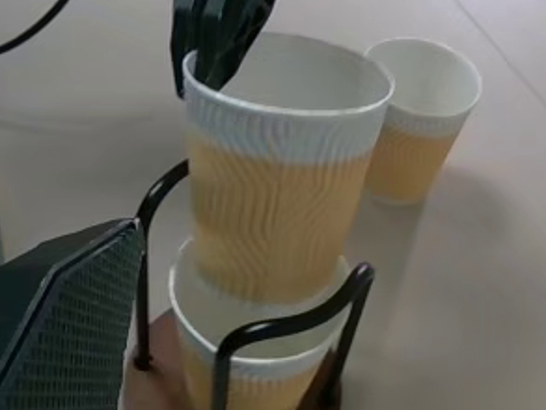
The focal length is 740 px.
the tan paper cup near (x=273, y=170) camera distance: 24cm.
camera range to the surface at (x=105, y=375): 9cm.
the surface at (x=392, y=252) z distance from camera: 43cm.
